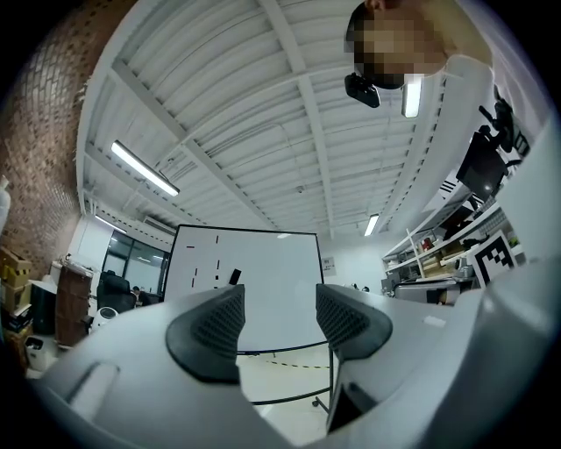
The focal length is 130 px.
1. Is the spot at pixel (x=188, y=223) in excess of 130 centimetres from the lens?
yep
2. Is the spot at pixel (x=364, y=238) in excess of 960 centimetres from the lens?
nope
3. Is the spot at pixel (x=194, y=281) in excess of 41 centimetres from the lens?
yep
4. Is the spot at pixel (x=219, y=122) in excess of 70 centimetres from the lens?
yep
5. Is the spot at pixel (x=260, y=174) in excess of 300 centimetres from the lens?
nope
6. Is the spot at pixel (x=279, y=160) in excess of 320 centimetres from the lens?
nope
